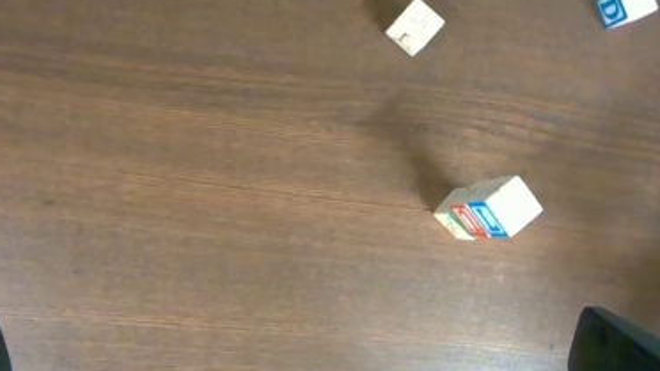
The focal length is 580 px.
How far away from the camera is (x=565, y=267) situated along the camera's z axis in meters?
0.50

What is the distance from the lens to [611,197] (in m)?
0.51

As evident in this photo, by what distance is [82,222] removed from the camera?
16.79 inches

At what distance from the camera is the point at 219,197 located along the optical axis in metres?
0.45

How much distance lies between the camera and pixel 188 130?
446mm

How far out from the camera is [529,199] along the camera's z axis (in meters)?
0.40

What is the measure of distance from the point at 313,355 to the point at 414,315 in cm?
8.6

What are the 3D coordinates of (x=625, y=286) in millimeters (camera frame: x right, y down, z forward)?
(249, 84, 508)

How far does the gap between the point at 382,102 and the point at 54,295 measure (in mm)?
295

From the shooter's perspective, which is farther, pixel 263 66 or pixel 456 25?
pixel 456 25

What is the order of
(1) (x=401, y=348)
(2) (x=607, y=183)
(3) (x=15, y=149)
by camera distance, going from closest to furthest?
(3) (x=15, y=149) < (1) (x=401, y=348) < (2) (x=607, y=183)

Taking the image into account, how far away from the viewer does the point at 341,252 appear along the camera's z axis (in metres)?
0.46

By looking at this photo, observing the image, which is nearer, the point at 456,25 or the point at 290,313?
the point at 290,313

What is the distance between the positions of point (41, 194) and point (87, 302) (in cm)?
8.8

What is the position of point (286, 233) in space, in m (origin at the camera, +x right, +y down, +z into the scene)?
(-0.035, 0.037, 0.456)

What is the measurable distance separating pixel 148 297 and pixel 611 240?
38.5 cm

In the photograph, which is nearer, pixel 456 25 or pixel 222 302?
pixel 222 302

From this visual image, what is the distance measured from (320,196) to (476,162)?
0.445 feet

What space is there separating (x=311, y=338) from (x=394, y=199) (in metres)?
0.13

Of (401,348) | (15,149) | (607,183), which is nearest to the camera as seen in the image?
(15,149)

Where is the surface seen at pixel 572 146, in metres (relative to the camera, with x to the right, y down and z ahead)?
(0.208, -0.034, 0.508)

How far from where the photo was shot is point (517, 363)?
48.6cm

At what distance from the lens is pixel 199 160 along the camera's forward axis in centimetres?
44.6
